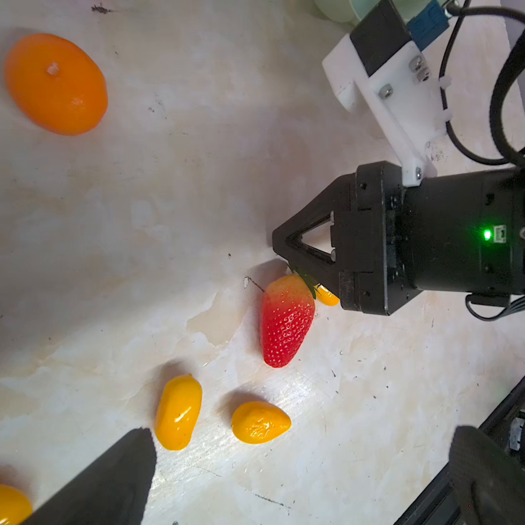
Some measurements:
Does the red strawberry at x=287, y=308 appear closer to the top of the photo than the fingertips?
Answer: Yes.
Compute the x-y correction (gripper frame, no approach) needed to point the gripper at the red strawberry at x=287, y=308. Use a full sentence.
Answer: The gripper should go 0.6 centimetres to the left and 3.0 centimetres down.
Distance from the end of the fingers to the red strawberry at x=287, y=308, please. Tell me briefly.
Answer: About 12.1 centimetres straight-line.
